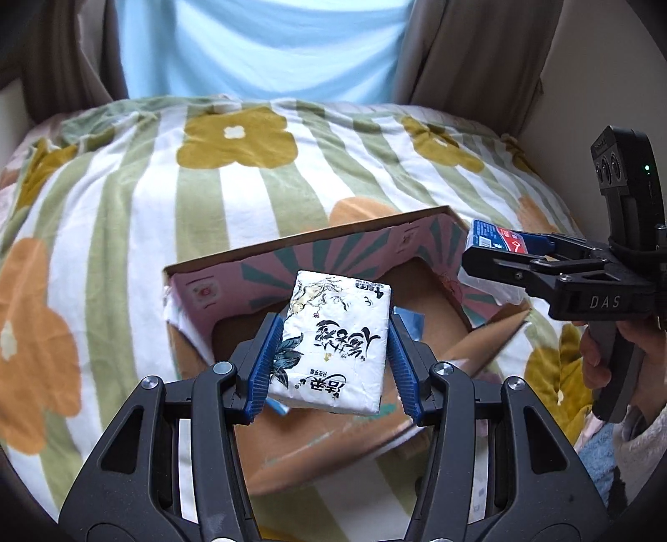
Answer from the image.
(1) Does the gap between the lens and the spot at pixel (314,414) exceed 20 inches?
Solution: No.
(2) Estimate the camera's range to the spot at pixel (169,324). A rough figure will do.
Solution: 6 inches.
(3) Would you say the spot at pixel (522,247) lies more than 10 inches from where the camera is?
Solution: No.
(4) Do you think the spot at pixel (135,259) or the spot at pixel (293,62) is closer to the camera?
Solution: The spot at pixel (135,259).
(5) In terms of distance to the camera, which is greater: the spot at pixel (192,61) or the spot at pixel (297,417)?
Solution: The spot at pixel (192,61).
(6) how far the spot at pixel (522,247) from the spot at pixel (297,417)
A rough figure will do.
Solution: 10 inches.
(7) I'd like to know the distance between the spot at pixel (135,259) and the spot at pixel (293,62). A rough figure will do.
Solution: 35 inches.
